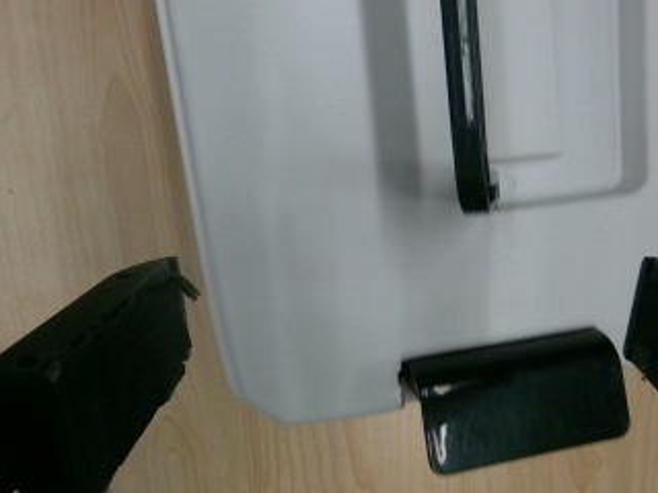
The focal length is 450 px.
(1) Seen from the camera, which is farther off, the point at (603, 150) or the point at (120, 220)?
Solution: The point at (120, 220).
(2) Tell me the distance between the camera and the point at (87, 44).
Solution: 25.5 centimetres.
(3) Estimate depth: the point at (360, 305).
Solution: 13.8 centimetres.
